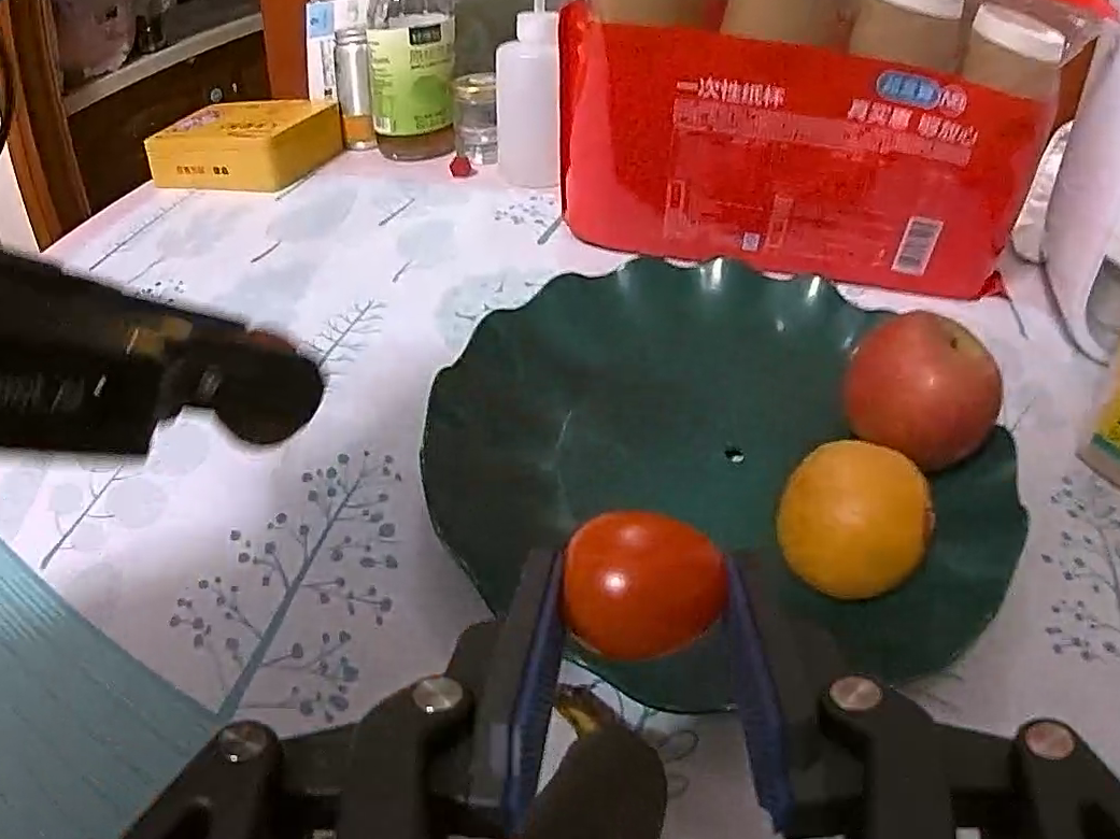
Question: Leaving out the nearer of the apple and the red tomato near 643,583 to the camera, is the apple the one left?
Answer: Yes.

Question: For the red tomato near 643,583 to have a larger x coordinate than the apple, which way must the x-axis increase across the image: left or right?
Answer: Left.

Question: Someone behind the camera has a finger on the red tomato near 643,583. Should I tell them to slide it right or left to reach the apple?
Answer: Right.

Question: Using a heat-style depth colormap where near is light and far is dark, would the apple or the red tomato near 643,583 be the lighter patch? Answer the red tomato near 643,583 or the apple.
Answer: The red tomato.

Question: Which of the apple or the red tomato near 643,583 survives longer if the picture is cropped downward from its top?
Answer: The red tomato.

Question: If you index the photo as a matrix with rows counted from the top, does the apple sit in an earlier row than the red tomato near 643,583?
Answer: Yes.

